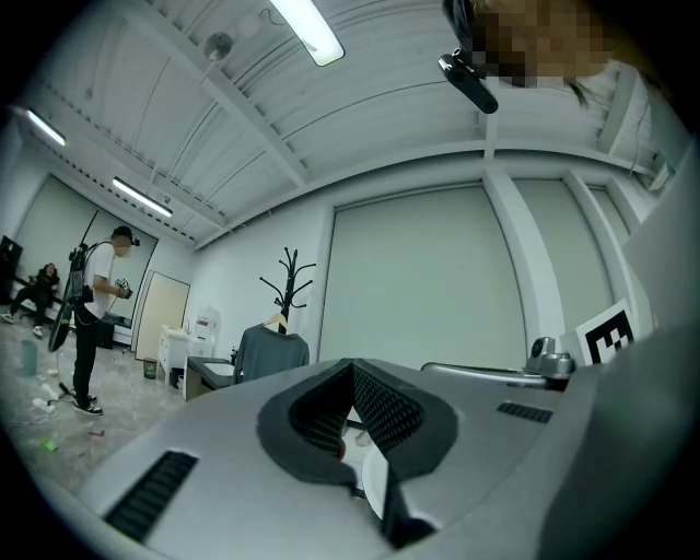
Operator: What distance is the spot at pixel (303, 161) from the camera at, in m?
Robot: roughly 1.61 metres
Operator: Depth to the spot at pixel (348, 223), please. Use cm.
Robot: roughly 175 centimetres
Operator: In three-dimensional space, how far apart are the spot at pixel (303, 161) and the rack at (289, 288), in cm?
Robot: roughly 151 centimetres
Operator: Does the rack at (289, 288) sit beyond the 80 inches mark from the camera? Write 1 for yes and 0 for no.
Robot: 0
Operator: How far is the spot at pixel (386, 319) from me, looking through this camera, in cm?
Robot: roughly 126 centimetres
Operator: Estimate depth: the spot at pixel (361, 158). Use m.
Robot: roughly 1.50 metres
